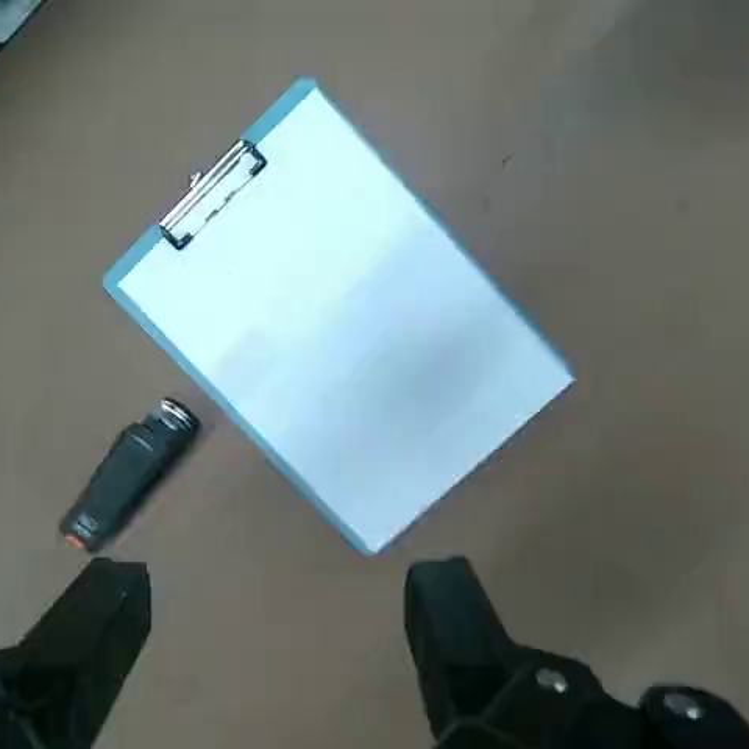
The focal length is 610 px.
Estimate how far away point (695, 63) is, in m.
0.43
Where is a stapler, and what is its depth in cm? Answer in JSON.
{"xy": [133, 478], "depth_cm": 41.7}
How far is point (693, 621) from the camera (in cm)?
49.4
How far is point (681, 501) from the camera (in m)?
0.48
